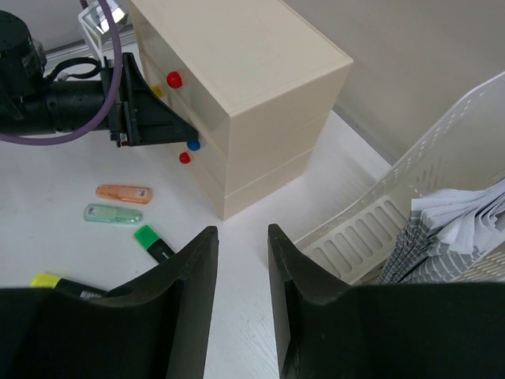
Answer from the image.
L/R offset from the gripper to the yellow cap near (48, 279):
27 cm to the left
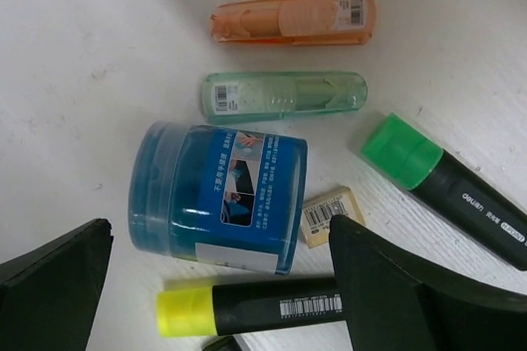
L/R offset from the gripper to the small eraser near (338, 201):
6 cm to the right
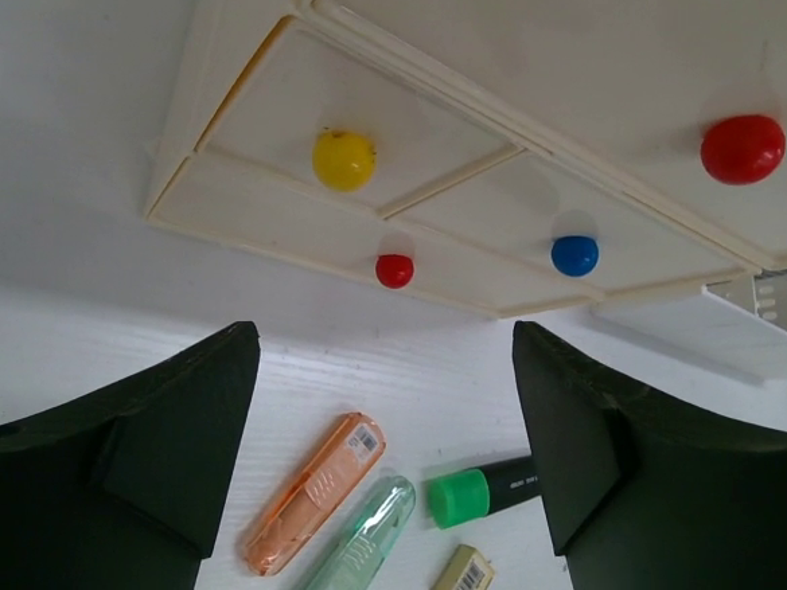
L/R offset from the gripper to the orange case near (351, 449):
2 cm to the left
